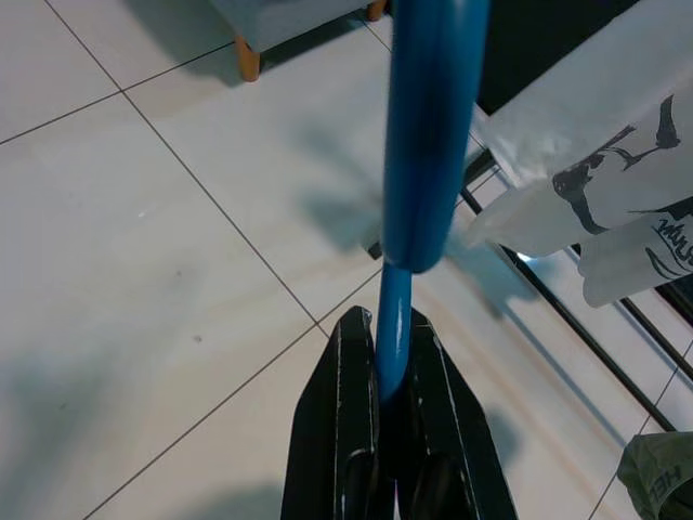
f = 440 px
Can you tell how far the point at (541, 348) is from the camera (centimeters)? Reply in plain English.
Roughly 85.3 cm.
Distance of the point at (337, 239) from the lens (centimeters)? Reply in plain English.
It's about 82.3 cm away.
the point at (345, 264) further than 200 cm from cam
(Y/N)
N.
